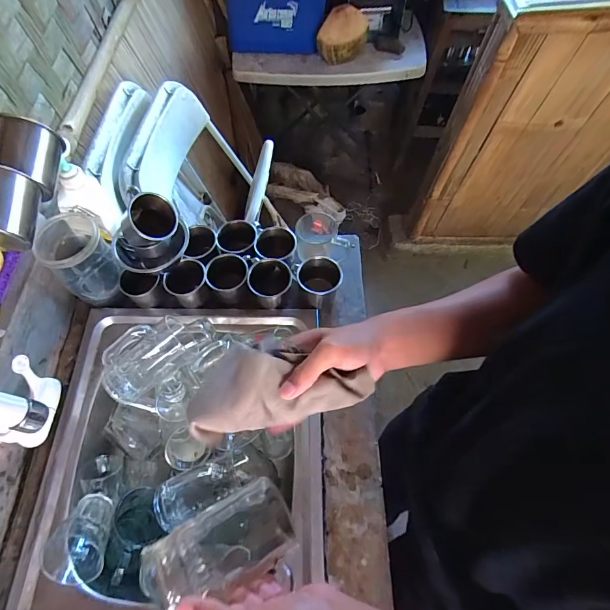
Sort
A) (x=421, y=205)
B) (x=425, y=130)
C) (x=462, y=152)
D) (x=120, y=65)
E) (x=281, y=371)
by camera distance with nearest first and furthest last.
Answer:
1. (x=281, y=371)
2. (x=120, y=65)
3. (x=462, y=152)
4. (x=421, y=205)
5. (x=425, y=130)

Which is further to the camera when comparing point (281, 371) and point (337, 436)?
point (337, 436)

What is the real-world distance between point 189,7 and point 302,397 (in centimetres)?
167.6

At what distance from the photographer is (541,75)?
3.586ft

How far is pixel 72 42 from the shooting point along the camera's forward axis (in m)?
0.785

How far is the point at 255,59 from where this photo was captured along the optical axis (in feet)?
4.791

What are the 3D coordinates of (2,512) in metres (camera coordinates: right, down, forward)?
(-0.418, 0.287, 0.470)

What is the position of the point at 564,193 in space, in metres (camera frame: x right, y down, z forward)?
(0.940, -0.411, 1.496)

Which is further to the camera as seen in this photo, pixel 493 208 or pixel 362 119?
pixel 362 119

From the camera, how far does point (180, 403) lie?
0.586 m

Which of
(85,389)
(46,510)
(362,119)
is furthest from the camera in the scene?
(362,119)

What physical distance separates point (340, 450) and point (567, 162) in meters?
1.367

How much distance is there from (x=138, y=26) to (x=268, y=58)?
0.557m

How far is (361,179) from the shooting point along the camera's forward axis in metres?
2.026

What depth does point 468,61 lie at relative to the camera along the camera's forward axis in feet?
7.495

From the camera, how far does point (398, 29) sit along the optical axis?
144.0cm

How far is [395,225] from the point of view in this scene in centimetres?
174.3

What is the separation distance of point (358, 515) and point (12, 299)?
58.1 cm

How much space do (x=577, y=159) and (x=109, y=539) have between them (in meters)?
1.682

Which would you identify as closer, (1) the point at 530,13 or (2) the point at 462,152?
(1) the point at 530,13

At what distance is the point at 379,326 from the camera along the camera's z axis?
397 mm

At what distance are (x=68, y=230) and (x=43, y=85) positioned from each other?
334 mm

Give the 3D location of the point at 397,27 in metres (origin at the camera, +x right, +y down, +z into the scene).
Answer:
(0.329, -1.029, 1.430)
